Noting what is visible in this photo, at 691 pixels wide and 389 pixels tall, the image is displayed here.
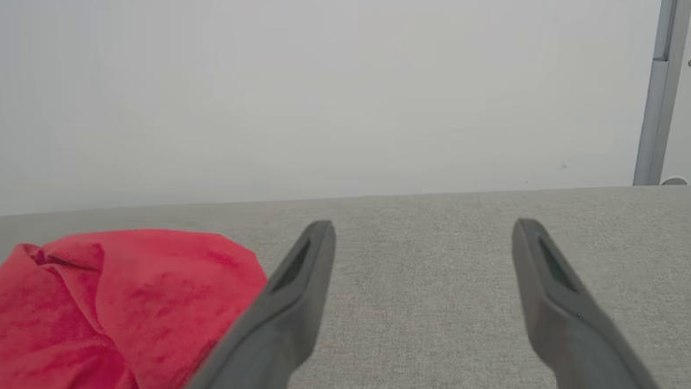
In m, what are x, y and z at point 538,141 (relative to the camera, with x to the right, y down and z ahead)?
(0.270, -0.072, 0.582)

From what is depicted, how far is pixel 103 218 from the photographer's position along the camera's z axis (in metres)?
0.546

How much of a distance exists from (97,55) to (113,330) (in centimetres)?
52.3

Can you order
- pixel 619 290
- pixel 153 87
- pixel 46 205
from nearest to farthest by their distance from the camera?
pixel 619 290
pixel 153 87
pixel 46 205

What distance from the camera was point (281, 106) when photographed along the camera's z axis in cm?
62.7

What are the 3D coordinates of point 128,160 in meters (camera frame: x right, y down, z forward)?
(-0.323, -0.053, 0.714)

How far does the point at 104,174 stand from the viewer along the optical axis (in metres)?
0.735

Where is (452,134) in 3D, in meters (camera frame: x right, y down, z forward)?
(0.150, -0.083, 0.601)

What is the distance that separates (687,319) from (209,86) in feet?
1.962

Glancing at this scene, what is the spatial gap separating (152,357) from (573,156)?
0.552m

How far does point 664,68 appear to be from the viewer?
554 millimetres

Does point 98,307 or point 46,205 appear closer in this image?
point 98,307

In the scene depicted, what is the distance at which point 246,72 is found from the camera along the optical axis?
612 millimetres

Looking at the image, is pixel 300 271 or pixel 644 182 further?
pixel 644 182

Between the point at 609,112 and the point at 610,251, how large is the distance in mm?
301

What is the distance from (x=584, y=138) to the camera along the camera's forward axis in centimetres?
56.7

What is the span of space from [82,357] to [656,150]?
719 mm

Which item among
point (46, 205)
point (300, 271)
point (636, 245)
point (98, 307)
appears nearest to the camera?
point (300, 271)

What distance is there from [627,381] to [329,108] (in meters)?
0.578

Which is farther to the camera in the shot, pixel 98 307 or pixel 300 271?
pixel 98 307

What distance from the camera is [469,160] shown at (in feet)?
2.012

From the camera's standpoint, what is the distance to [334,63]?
0.584m

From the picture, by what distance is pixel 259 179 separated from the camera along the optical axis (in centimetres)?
69.0
